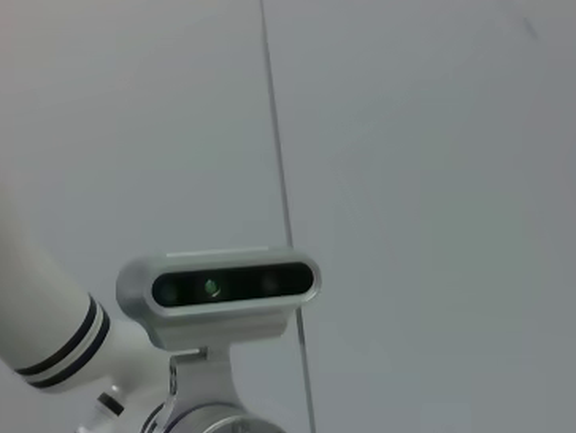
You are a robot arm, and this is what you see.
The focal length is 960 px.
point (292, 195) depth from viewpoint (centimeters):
83.2
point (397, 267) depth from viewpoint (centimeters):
84.0
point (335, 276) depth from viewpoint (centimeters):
83.5
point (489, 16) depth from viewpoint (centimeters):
84.8
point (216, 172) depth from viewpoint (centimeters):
82.4
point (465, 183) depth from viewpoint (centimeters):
84.6
